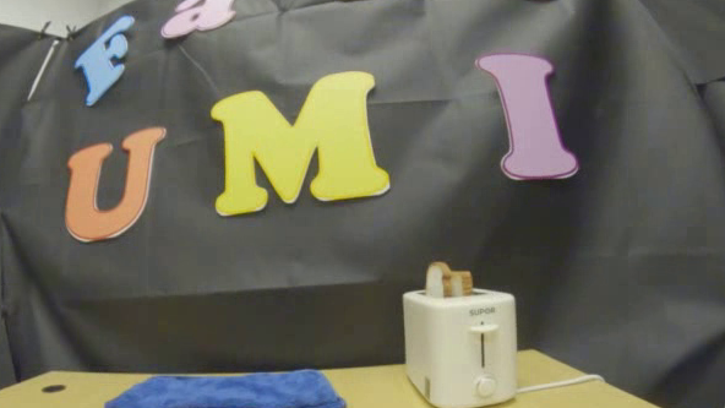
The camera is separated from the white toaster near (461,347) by 43.8 cm.
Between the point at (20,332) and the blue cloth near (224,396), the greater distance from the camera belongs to the point at (20,332).
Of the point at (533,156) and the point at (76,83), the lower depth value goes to the point at (533,156).
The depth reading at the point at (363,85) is 79.8 cm.
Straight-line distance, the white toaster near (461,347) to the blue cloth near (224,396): 33.4 cm.
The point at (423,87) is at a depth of 77.5 cm.
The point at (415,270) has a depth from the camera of 68.8 cm.
